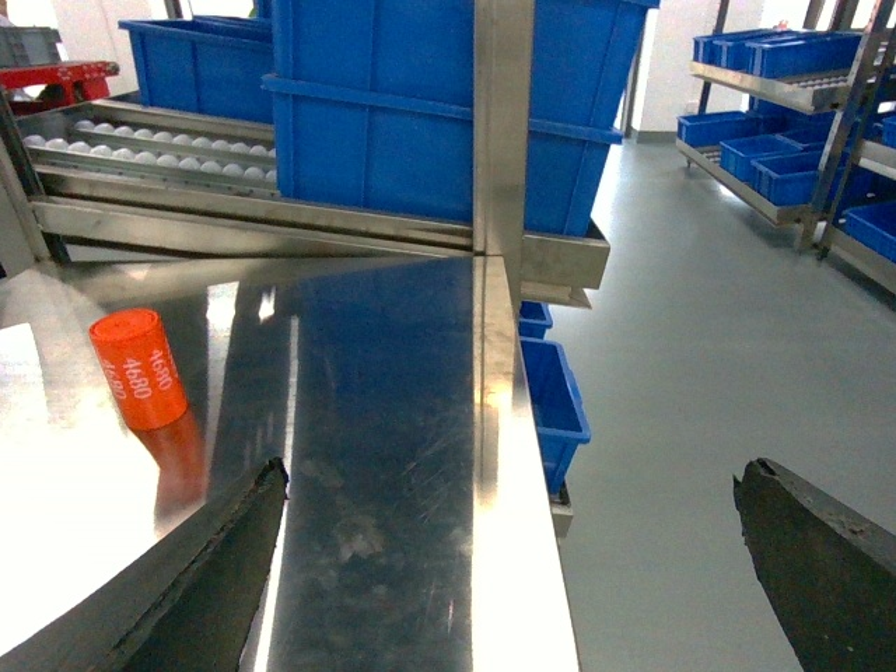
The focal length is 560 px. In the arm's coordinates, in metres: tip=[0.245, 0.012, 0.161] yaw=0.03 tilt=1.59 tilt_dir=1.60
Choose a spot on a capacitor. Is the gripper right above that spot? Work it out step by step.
Capacitor: pixel (140, 368)
Where the gripper would land: below the image
Gap right in the image: about -0.241 m
Gap up in the image: about 0.265 m
Image right, in the arm's axes = (cos(yaw), sin(yaw)) = (cos(0.03), sin(0.03)) = (1.000, 0.030)
Image up, in the arm's axes = (-sin(yaw), cos(yaw)) = (-0.030, 1.000)
Move = gap right * image right + gap up * image up = -0.241 * (1.000, 0.030) + 0.265 * (-0.030, 1.000) = (-0.249, 0.258) m
Target = tip + move = (0.245, 0.012) + (-0.249, 0.258) = (-0.004, 0.270) m
Length of the move = sqrt((-0.249)^2 + 0.258^2) = 0.359 m
Lined up (within 0.02 m)? 0.359 >= 0.02, so no
